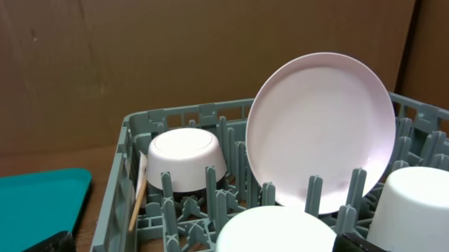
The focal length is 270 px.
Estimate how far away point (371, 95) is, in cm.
31.6
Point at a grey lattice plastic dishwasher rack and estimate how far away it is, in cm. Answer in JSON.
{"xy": [191, 112], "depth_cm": 50.0}
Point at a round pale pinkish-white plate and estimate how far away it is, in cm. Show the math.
Location: (320, 132)
Edges: (303, 204), (339, 54)
Size in pixels = √((339 − 303)² + (204 − 54)²) = 154 px
True size ≈ 17.3 cm
Distance from the camera = focal length × true size ÷ size in pixels = 270 × 17.3 ÷ 154 = 30.3 cm
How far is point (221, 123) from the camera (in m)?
0.47
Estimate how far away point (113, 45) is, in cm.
52.8
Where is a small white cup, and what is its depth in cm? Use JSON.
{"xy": [425, 216], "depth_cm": 19.9}
